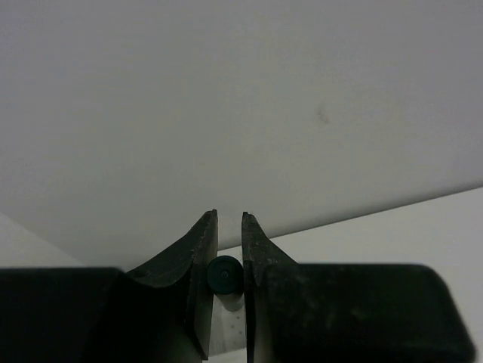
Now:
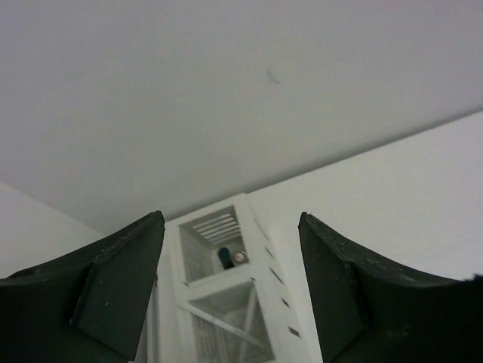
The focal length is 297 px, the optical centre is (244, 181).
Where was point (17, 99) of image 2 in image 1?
[16, 103]
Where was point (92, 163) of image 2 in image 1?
[94, 188]
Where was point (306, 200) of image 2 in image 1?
[335, 254]
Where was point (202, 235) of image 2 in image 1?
hidden
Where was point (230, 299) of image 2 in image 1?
out of view
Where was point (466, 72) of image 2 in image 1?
out of view
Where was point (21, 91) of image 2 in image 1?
[23, 94]
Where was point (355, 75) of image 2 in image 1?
[414, 120]
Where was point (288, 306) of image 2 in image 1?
out of view
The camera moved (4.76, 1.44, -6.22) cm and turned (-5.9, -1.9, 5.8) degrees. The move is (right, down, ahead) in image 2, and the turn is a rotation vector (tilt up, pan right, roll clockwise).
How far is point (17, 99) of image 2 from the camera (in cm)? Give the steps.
In image 1: (16, 103)
Lens distortion: small
Without the rotation = (16, 103) rotated by (5.9, 1.9, -5.8) degrees = (17, 95)
Parallax in y = 95 - 99 = -4 px, too small to triangulate
Depth by eye ~ 30.6 cm
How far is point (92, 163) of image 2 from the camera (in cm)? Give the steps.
In image 1: (94, 188)
Lens distortion: small
Without the rotation = (94, 188) rotated by (5.9, 1.9, -5.8) degrees = (106, 172)
Parallax in x = 106 - 92 = 14 px
Pixels from centre = 106 - 244 = -138 px
Depth = (focal length * move right - pixels from centre * move ahead) / parallax = (297 * 4.76 - (-138) * (-6.22)) / 14 = (1413.72 - 858.36) / 14 = 555.36 / 14 = 39.7 cm
